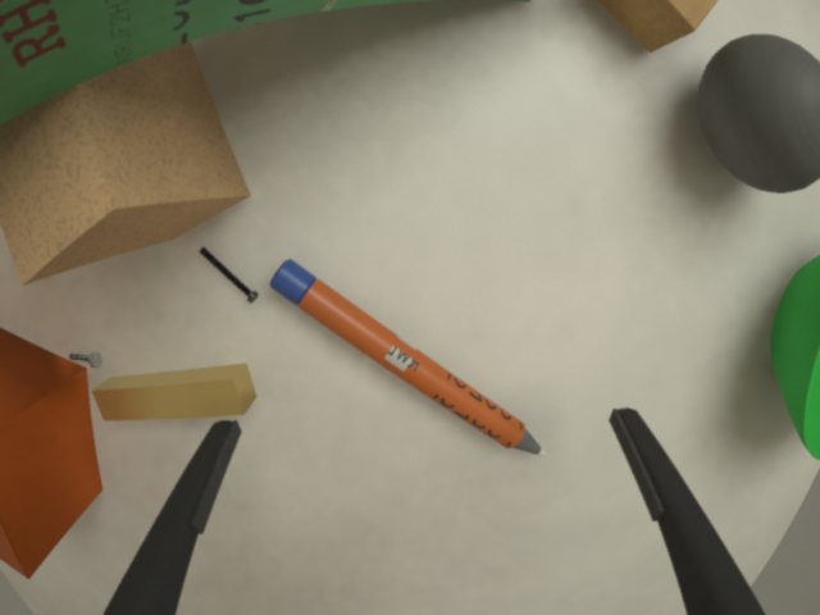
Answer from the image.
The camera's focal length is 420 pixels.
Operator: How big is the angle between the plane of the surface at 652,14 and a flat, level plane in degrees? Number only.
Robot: 90
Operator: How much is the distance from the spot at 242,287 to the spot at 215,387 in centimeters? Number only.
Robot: 4
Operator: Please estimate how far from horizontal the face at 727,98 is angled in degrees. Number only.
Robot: 78
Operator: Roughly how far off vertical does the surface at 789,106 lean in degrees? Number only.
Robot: 54
